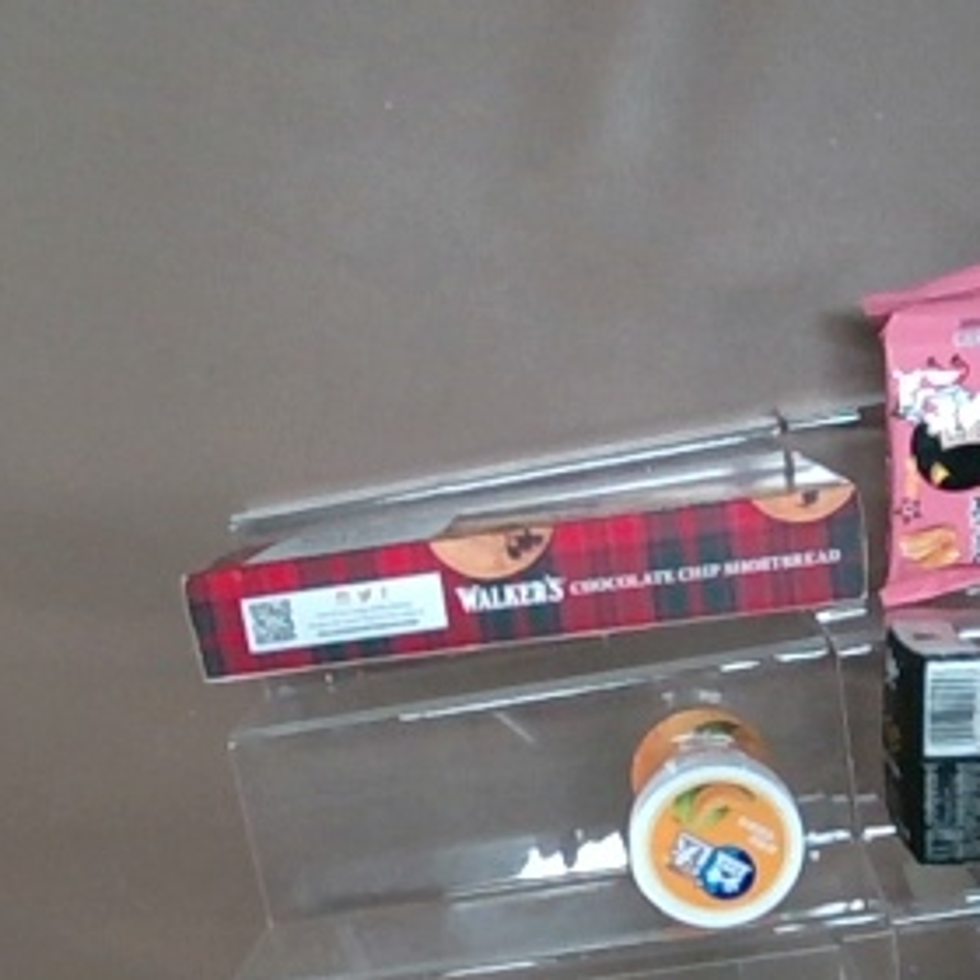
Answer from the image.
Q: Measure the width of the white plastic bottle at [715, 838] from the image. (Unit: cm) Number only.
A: 5.2
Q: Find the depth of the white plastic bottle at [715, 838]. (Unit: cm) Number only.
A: 42.5
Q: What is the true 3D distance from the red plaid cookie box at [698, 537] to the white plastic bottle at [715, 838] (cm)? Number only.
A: 10.8
